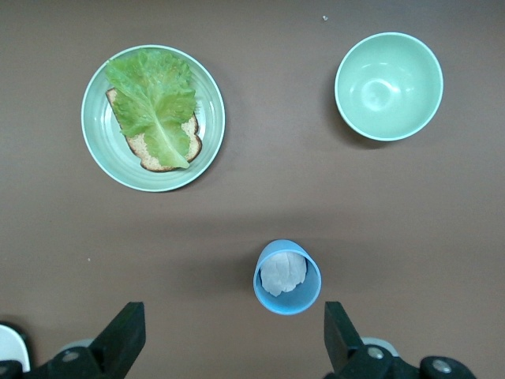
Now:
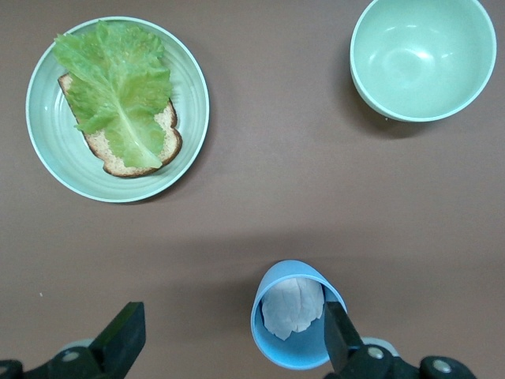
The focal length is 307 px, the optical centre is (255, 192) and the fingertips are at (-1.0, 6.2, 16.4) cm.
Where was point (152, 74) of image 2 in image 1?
[182, 93]
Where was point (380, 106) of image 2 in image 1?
[355, 127]
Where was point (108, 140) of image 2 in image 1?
[146, 143]
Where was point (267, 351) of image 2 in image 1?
[264, 303]
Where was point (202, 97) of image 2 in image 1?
[219, 111]
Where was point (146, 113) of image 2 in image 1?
[176, 123]
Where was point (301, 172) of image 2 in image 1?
[294, 172]
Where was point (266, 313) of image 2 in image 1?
[263, 278]
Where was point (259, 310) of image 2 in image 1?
[258, 275]
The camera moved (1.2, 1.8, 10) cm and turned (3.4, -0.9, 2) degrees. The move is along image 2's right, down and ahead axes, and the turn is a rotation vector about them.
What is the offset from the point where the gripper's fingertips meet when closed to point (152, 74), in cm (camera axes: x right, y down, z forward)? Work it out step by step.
Match in image 1: (182, 93)
Lens distortion: small
Without the rotation = (182, 93) rotated by (-3.4, 0.9, -2) degrees = (185, 116)
Disparity in y = 116 − 74 = 42 px
Pixels from centre = 116 − 192 = -76 px
Depth = (focal length × move down − pixels from centre × move ahead) ÷ disparity = (307 × 1.8 − (-76) × 10) ÷ 42 = (552.6 − (-760)) ÷ 42 = 1312.6 ÷ 42 = 31.3 cm
Right of the camera = (x − centre x) × depth ÷ focal length = (152 − 255) × 31.3 ÷ 307 = -10.5 cm
Down from the camera = (y − centre y) × depth ÷ focal length = (74 − 192) × 31.3 ÷ 307 = -12.0 cm
From the fingertips = (right, down, depth) − fingertips = (-10.5, -12.0, 31.3) − (-1.0, 6.2, 16.4) = (-9.5, -18.2, 14.9) cm
Between the fingers? no
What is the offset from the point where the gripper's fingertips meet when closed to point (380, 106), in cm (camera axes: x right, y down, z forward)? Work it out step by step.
Match in image 1: (355, 127)
Lens distortion: small
Without the rotation = (355, 127) rotated by (-3.4, 0.9, -2) degrees = (357, 142)
Disparity in y = 142 − 106 = 36 px
Pixels from centre = 142 − 192 = -50 px
Depth = (focal length × move down − pixels from centre × move ahead) ÷ disparity = (307 × 1.8 − (-50) × 10) ÷ 36 = (552.6 − (-500)) ÷ 36 = 1052.6 ÷ 36 = 29.2 cm
Right of the camera ≈ 12.1 cm
Down from the camera ≈ -8.3 cm
From the fingertips = (right, down, depth) − fingertips = (12.1, -8.3, 29.2) − (-1.0, 6.2, 16.4) = (13.1, -14.5, 12.8) cm
Between the fingers? no
